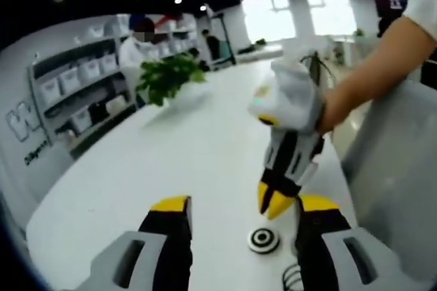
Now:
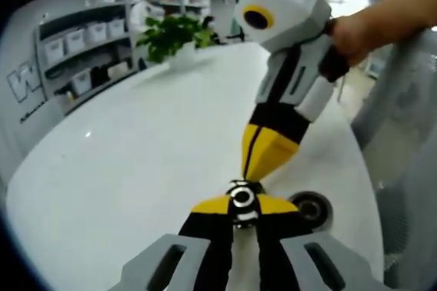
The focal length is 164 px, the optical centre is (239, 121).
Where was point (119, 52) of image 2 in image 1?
[115, 86]
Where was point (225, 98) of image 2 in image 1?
[233, 147]
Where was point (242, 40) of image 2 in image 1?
[233, 63]
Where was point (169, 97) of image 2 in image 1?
[180, 147]
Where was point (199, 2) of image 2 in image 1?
[186, 26]
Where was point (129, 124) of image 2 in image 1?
[151, 179]
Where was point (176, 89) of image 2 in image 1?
[184, 137]
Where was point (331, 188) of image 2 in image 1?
hidden
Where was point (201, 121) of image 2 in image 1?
[218, 175]
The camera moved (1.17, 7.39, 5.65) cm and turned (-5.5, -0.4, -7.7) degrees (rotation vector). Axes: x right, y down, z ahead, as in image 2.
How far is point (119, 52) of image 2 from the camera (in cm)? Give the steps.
Same point in image 1: (115, 86)
Lens distortion: too large to triangulate
Depth by eye ≈ 198.8 cm
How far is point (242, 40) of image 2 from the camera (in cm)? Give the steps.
Same point in image 1: (233, 63)
Lens distortion: too large to triangulate
Depth by eye ≈ 189.1 cm
